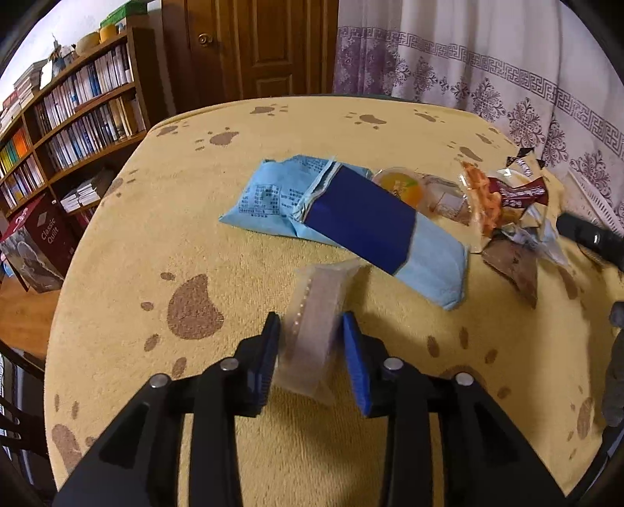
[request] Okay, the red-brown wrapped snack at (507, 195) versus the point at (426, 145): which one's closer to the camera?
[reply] red-brown wrapped snack at (507, 195)
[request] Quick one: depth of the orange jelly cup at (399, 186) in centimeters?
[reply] 16.4
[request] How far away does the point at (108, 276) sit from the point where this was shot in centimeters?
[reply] 14.3
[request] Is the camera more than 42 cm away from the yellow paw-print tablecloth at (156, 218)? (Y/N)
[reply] N
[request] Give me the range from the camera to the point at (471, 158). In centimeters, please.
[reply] 27.8
